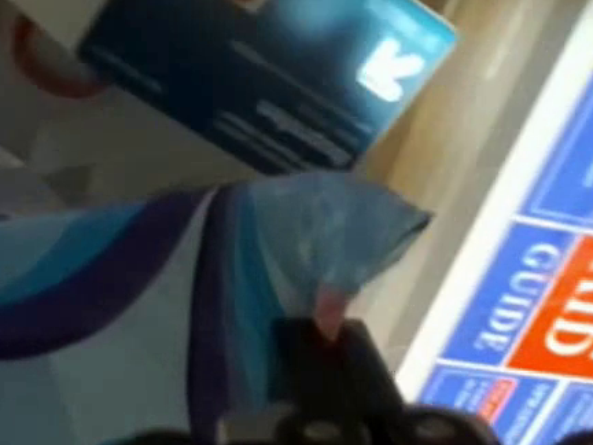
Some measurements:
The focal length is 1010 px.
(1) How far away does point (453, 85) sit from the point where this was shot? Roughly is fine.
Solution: 26 cm
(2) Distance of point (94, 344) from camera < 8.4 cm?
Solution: no
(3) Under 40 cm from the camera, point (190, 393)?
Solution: yes
